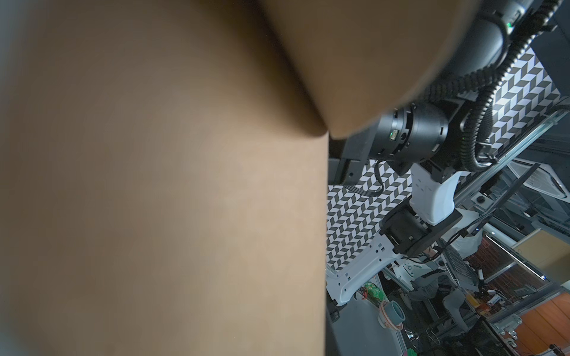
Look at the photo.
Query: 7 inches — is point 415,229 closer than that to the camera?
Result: No
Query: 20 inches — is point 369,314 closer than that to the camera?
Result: No
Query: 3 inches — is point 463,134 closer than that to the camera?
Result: No
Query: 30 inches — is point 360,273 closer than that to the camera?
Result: Yes
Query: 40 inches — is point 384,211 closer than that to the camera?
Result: Yes
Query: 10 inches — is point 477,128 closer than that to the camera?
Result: Yes
